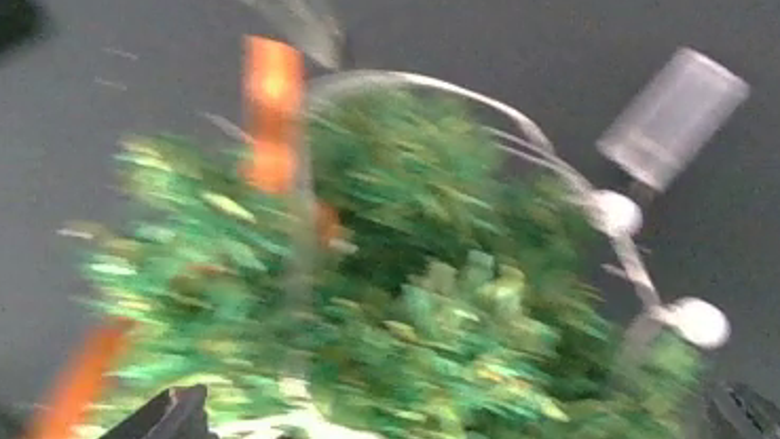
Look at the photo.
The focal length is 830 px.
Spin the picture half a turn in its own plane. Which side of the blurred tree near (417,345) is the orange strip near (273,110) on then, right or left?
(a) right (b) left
a

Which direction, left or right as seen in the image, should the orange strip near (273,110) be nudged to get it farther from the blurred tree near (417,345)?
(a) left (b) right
a

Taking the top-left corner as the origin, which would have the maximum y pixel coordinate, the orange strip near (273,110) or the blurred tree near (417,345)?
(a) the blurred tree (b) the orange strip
a

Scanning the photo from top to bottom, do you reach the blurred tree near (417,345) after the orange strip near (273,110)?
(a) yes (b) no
a

